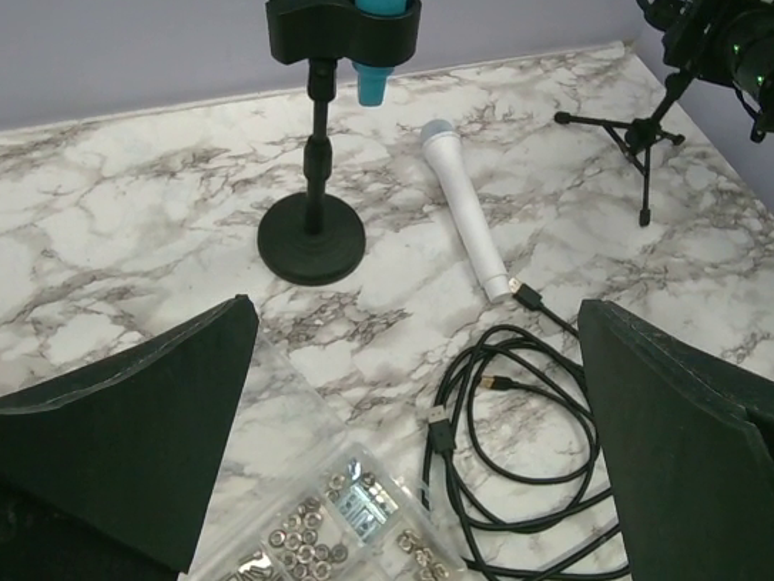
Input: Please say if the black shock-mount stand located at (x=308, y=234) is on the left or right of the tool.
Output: left
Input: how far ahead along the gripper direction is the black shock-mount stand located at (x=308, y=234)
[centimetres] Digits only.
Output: 29.2
